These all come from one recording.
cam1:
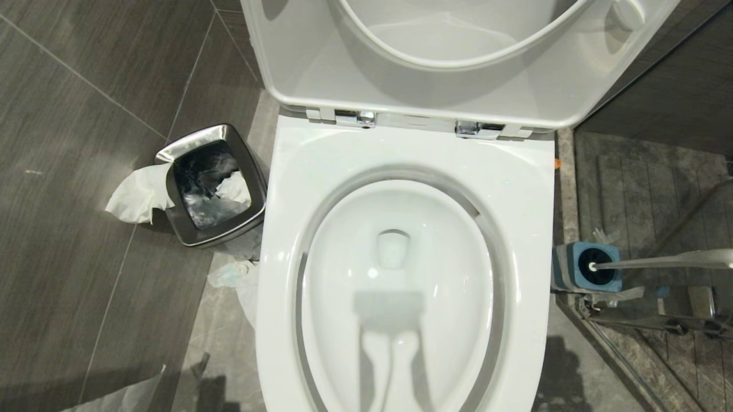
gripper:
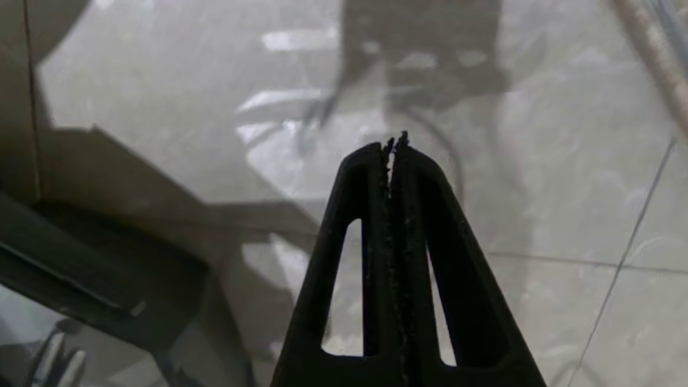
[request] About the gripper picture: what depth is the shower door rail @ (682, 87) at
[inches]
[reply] 21.8 inches.
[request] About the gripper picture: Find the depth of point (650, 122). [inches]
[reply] 23.8 inches, roughly.
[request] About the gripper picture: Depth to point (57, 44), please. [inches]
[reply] It's 21.7 inches away.
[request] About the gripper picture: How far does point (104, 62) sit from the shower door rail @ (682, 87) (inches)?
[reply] ~19.6 inches
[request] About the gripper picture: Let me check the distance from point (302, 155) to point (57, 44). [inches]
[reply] Looks like 9.3 inches.
